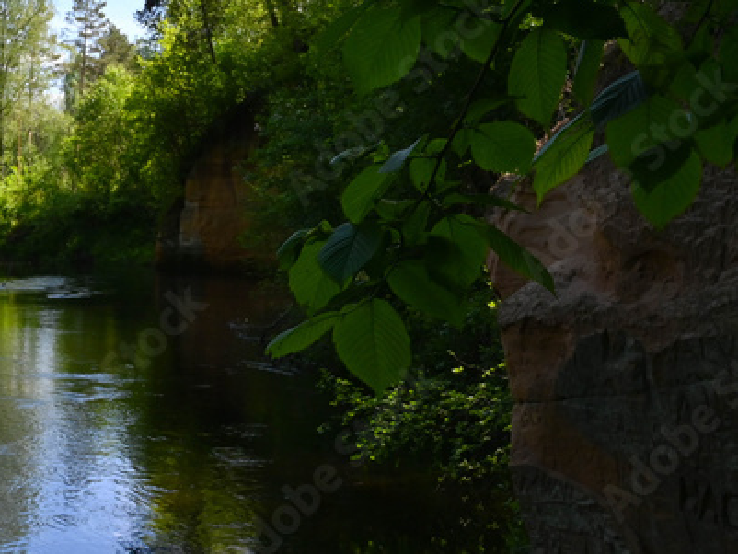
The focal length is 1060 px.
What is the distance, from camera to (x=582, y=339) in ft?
18.2

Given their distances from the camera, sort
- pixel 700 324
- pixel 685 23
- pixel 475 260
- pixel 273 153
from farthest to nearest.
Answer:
pixel 273 153
pixel 700 324
pixel 685 23
pixel 475 260

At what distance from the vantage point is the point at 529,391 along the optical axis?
228 inches

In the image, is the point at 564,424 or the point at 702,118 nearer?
the point at 702,118

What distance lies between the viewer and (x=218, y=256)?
3336 cm

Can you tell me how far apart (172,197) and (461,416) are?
1105 inches

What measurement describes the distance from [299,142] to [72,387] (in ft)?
15.3

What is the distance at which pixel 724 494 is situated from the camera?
504cm

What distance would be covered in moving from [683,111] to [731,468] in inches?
150

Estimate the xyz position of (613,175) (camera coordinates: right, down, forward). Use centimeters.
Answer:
(119, -52, 551)

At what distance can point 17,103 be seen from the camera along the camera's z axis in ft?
190

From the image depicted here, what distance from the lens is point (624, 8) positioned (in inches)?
59.3

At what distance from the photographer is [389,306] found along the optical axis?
1.34 meters

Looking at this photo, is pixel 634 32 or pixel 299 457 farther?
pixel 299 457

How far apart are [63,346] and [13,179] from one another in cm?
3428

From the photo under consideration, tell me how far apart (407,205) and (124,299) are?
27.8m

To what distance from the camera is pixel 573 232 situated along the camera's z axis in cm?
571

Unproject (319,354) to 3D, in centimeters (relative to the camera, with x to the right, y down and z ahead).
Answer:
(-72, 103, 1472)

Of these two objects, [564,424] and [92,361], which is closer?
[564,424]

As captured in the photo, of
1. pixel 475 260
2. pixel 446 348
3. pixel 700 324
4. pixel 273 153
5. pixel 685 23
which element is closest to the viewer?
pixel 475 260

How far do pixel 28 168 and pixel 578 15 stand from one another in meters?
54.3

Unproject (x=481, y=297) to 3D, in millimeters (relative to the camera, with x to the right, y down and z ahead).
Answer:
(879, 141, 8987)

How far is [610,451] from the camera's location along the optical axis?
5.45 m
